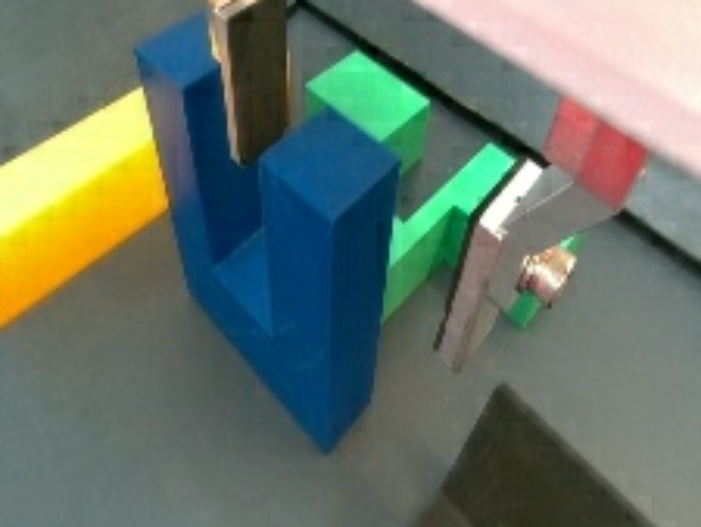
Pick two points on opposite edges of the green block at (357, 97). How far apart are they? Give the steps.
Physical size: about 6.9 cm
Edges: (320, 75), (424, 138)
Size in the image = sqrt((424 - 320)^2 + (138 - 75)^2) = 122 px
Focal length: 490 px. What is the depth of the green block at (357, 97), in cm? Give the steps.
Distance from the camera = focal length * physical size / size in the image = 490 * 6.9 / 122 = 27.7 cm
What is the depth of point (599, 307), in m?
0.248
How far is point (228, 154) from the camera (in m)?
0.190
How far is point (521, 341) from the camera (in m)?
0.237
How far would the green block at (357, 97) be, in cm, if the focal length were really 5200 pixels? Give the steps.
Distance from the camera = focal length * physical size / size in the image = 5200 * 6.9 / 122 = 294.1 cm
